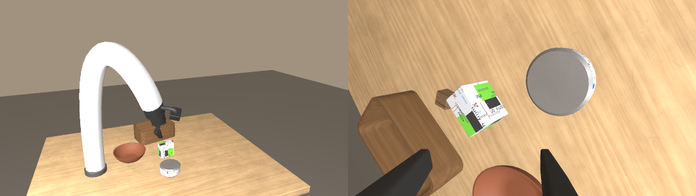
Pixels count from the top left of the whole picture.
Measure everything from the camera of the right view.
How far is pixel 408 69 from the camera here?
1.376 ft

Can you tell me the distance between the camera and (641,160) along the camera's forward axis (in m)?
0.26

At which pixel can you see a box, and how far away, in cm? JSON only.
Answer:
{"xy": [476, 106], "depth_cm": 28.5}

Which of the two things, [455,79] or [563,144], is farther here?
[455,79]

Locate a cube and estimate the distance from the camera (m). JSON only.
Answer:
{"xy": [442, 98], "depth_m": 0.356}

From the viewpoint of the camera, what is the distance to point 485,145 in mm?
368

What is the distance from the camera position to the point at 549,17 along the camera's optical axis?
0.27m

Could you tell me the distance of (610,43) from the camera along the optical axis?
0.814 ft

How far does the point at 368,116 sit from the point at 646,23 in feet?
1.59

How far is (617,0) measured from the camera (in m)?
0.24

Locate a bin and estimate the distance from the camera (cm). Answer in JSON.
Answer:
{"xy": [412, 133], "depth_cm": 36.5}

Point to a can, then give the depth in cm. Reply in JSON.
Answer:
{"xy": [560, 81], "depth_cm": 24.8}

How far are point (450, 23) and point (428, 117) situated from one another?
0.18m

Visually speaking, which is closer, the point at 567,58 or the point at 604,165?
the point at 567,58

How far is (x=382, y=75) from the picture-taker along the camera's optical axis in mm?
463

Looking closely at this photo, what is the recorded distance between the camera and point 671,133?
9.38 inches

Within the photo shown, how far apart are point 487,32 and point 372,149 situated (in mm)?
332

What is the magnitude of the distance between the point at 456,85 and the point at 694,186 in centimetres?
36.5

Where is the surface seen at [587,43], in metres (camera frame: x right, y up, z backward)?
(0.082, 0.068, -0.260)

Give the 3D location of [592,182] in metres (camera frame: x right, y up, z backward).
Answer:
(0.100, -0.119, -0.292)

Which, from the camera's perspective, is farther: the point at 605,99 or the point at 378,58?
the point at 378,58
